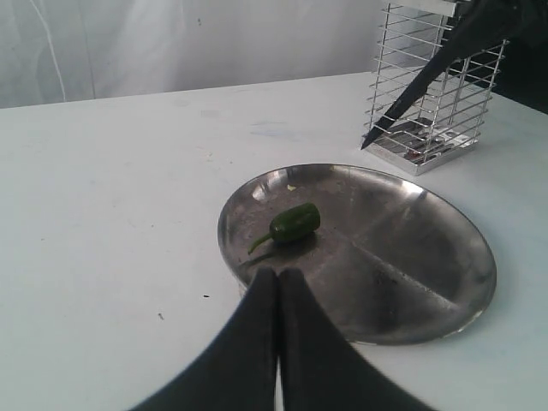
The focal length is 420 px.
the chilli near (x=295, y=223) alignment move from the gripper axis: right 20 millimetres, down 98 millimetres
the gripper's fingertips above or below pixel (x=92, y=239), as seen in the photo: below
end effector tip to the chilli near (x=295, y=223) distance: 273 millimetres
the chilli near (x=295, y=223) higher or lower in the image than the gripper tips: higher
